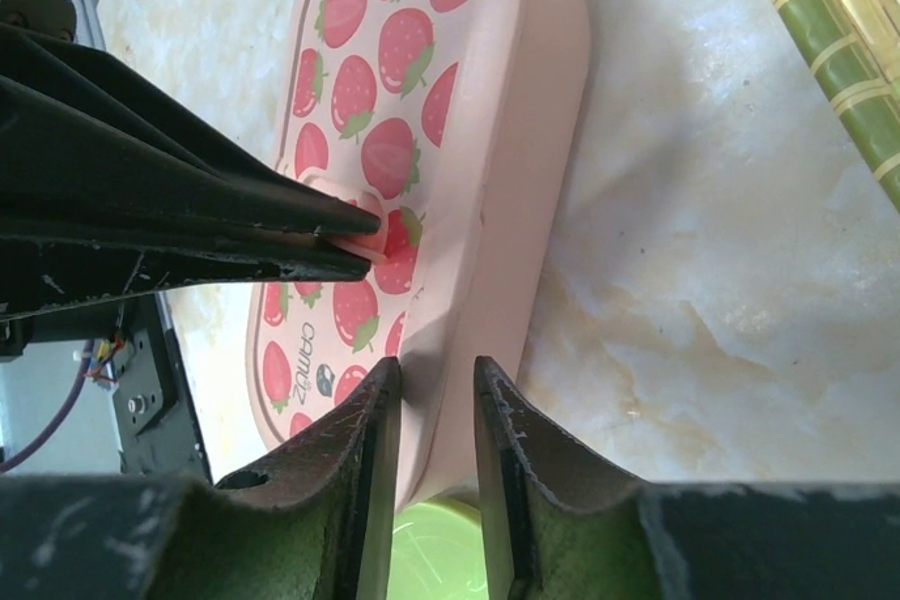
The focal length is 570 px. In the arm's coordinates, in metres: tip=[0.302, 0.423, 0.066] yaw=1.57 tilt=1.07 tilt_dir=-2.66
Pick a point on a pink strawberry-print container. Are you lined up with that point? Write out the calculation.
Pink strawberry-print container: pixel (428, 115)
Going straight down, the gripper lands at: (439, 368)
Gap right in the image ≈ 0.001 m
Gap up in the image ≈ 0.065 m
Image right, in the arm's axes = (cos(yaw), sin(yaw)) = (cos(1.57), sin(1.57)) = (0.001, 1.000)
Image up, in the arm's axes = (-sin(yaw), cos(yaw)) = (-1.000, 0.001)
Move = gap right × image right + gap up × image up = 0.001 × (0.001, 1.000) + 0.065 × (-1.000, 0.001) = (-0.065, 0.001) m
Target = tip + move = (0.302, 0.423) + (-0.065, 0.001) = (0.237, 0.424) m
Length of the move = √((-0.065)² + 0.001²) = 0.065 m
Lined up (within 0.02 m)? 0.065 ≥ 0.02, so no
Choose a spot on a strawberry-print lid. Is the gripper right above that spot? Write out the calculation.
Strawberry-print lid: pixel (382, 21)
Going straight down, the gripper lands at: (439, 368)
Gap right in the image ≈ -0.017 m
Gap up in the image ≈ 0.096 m
Image right, in the arm's axes = (cos(yaw), sin(yaw)) = (cos(1.57), sin(1.57)) = (0.001, 1.000)
Image up, in the arm's axes = (-sin(yaw), cos(yaw)) = (-1.000, 0.001)
Move = gap right × image right + gap up × image up = -0.017 × (0.001, 1.000) + 0.096 × (-1.000, 0.001) = (-0.096, -0.017) m
Target = tip + move = (0.302, 0.423) + (-0.096, -0.017) = (0.206, 0.406) m
Length of the move = √((-0.096)² + (-0.017)²) = 0.097 m
Lined up (within 0.02 m)? 0.097 ≥ 0.02, so no
